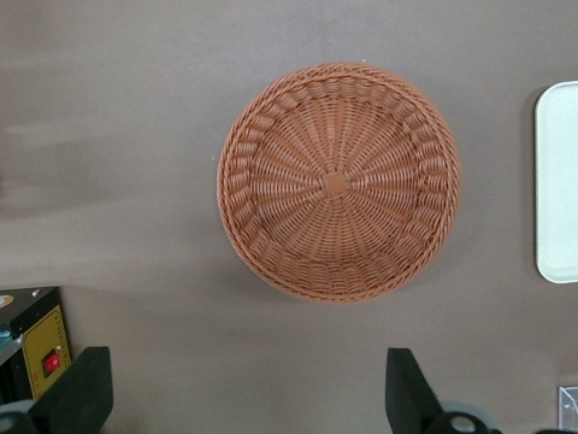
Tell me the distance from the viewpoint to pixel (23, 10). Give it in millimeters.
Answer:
Around 574 mm.
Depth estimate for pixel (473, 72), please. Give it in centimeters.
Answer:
It's roughly 58.6 cm from the lens.
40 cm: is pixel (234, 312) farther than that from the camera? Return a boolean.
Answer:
True
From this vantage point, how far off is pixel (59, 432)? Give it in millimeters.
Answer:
116 mm or so.
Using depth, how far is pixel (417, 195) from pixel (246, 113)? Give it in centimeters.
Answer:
Just about 24.1 cm.
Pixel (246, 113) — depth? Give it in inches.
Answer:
Depth: 21.3 in.
